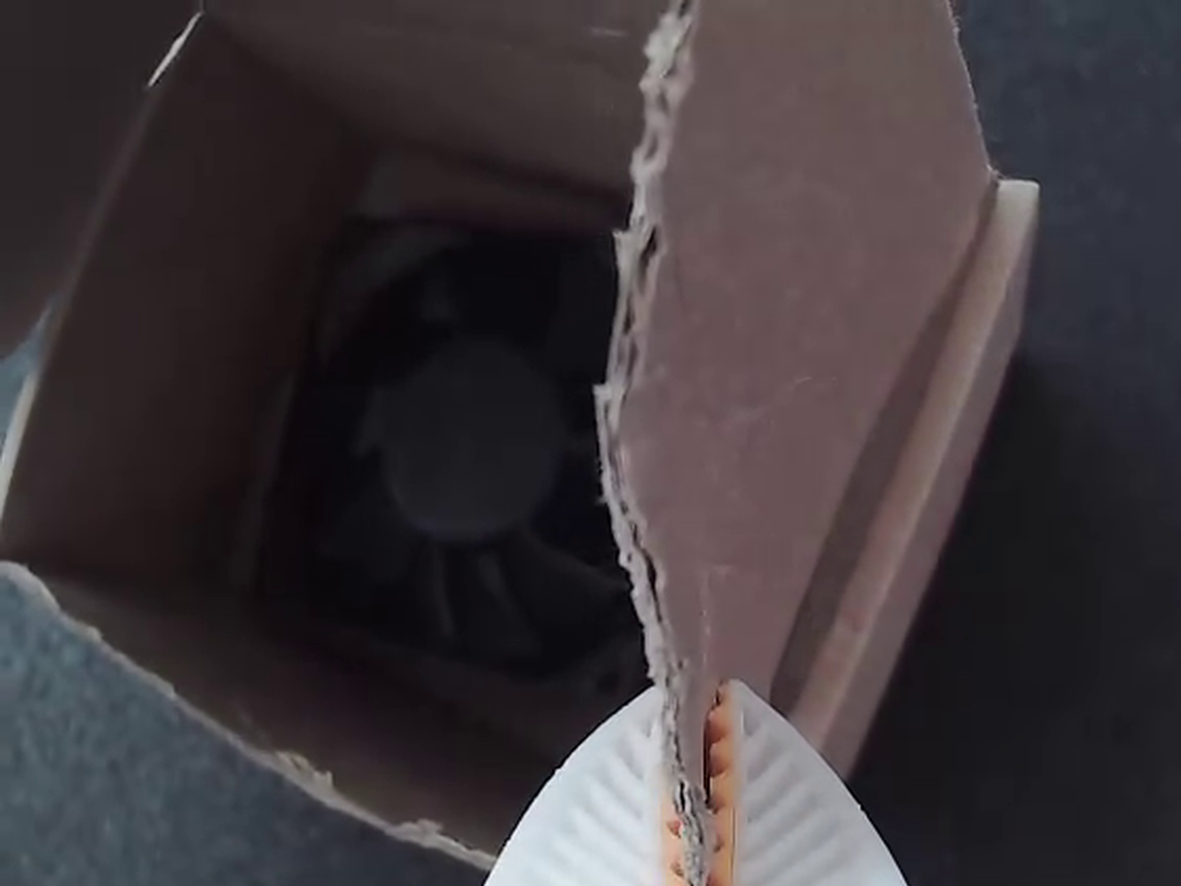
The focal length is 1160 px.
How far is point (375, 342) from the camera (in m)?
0.269
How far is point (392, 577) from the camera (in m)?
0.263
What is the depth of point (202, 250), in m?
0.232
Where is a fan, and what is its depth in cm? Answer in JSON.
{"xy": [463, 543], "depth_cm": 25.7}
